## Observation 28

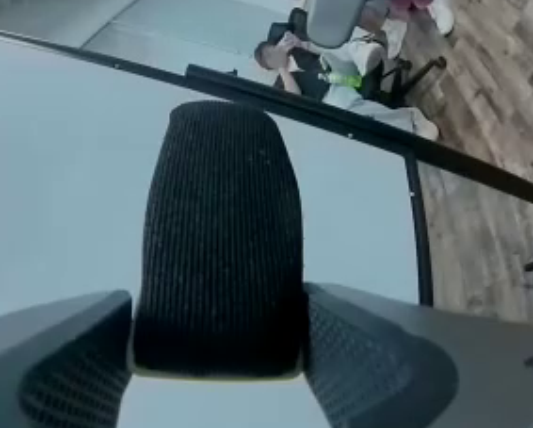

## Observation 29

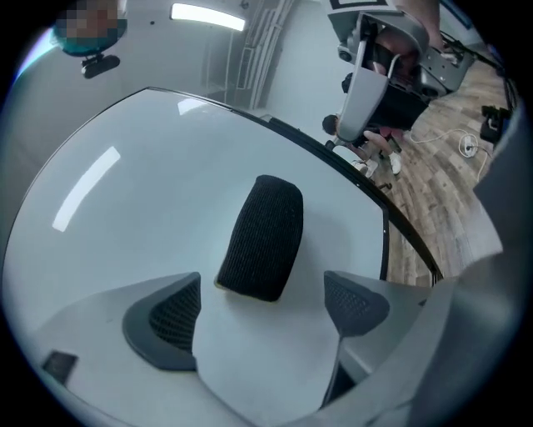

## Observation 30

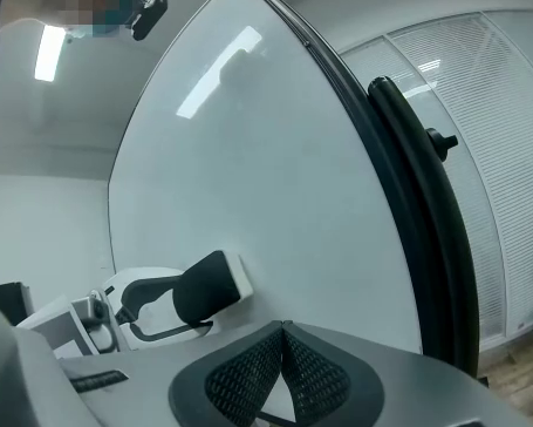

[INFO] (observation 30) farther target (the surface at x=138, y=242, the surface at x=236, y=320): The surface at x=138, y=242
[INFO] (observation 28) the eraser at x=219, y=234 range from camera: 11 cm
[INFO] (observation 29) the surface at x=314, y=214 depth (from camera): 16 cm
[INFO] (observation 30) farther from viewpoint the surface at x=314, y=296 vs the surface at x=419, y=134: The surface at x=314, y=296
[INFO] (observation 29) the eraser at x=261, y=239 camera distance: 10 cm
